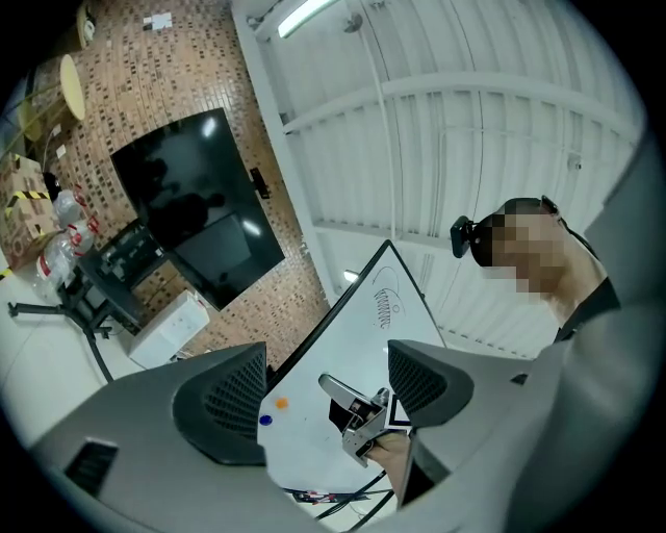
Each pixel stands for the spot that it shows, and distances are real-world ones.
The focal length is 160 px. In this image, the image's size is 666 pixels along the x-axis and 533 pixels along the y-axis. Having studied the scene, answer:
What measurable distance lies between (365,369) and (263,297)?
200.9 cm

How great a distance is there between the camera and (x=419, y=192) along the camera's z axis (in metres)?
1.415

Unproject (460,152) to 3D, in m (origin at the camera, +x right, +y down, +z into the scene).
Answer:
(1.114, -0.953, 0.955)

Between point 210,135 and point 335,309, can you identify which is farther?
point 210,135

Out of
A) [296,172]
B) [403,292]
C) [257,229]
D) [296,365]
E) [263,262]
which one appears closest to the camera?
[296,365]

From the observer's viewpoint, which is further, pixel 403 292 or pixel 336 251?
pixel 336 251

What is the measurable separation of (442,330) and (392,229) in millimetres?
2215

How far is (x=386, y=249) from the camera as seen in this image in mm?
588

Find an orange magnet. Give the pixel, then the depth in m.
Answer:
(281, 402), 0.278 m

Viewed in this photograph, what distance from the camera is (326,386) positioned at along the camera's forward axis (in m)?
0.241

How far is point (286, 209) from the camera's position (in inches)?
81.71

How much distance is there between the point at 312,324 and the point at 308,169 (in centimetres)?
289.1

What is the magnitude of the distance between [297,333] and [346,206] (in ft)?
8.026

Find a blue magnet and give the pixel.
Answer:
(263, 420)

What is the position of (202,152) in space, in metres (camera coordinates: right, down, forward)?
(-0.736, -0.630, 0.630)

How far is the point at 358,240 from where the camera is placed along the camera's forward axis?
92.36 inches

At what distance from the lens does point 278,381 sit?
29.0cm

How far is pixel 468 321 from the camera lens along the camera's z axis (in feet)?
6.180

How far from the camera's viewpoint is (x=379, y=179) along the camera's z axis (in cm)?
161.3
